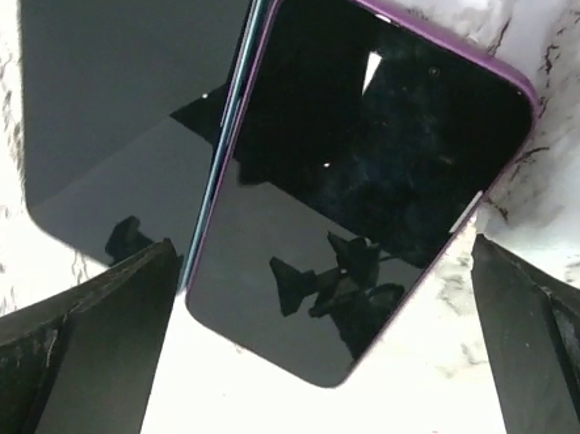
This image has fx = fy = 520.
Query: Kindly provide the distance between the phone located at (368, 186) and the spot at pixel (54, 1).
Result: ~10.3 centimetres.
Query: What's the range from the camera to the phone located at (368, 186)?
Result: ~14.6 centimetres.
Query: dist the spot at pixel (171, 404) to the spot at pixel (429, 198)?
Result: ~19.7 centimetres.
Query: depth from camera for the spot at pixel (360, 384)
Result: ~21.3 centimetres.
